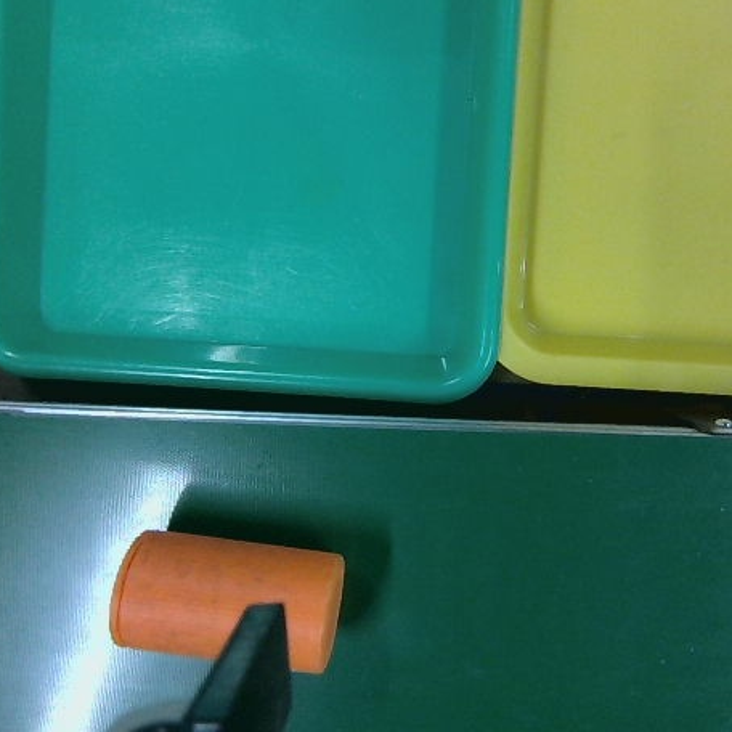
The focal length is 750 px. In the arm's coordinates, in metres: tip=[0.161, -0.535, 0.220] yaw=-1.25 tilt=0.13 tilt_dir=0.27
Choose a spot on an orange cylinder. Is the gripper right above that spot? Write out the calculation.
Orange cylinder: pixel (185, 588)
Going straight down, the gripper lands at: (482, 490)
Offset right in the picture ≈ -0.115 m
Offset up in the picture ≈ -0.029 m
Picture right, in the arm's axes = (cos(yaw), sin(yaw)) = (cos(-1.25), sin(-1.25)) = (0.315, -0.949)
Picture up, in the arm's axes = (-sin(yaw), cos(yaw)) = (0.949, 0.315)
Move = offset right × picture right + offset up × picture up = -0.115 × (0.315, -0.949) + (-0.029) × (0.949, 0.315) = (-0.064, 0.100) m
New position = tip + move = (0.161, -0.535) + (-0.064, 0.100) = (0.097, -0.435) m
Length of the move = √((-0.064)² + 0.100²) = 0.119 m
Lined up (within 0.02 m)? 0.119 ≥ 0.02, so no
